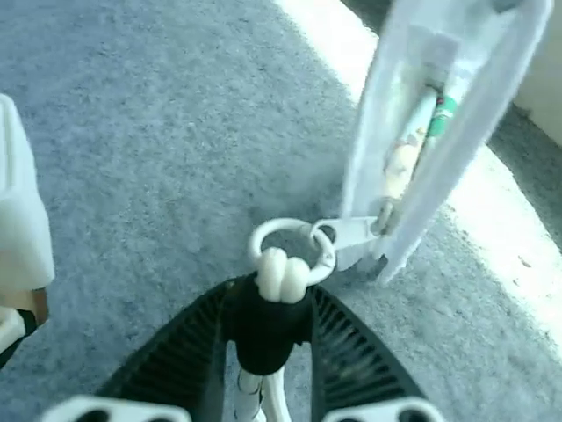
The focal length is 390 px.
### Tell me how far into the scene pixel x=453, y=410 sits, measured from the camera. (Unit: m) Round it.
0.24m

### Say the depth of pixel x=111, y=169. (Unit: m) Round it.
0.27m

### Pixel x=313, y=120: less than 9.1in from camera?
no

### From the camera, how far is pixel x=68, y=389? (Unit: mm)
189mm

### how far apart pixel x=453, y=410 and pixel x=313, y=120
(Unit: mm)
249mm

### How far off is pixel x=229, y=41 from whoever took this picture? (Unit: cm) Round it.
40cm

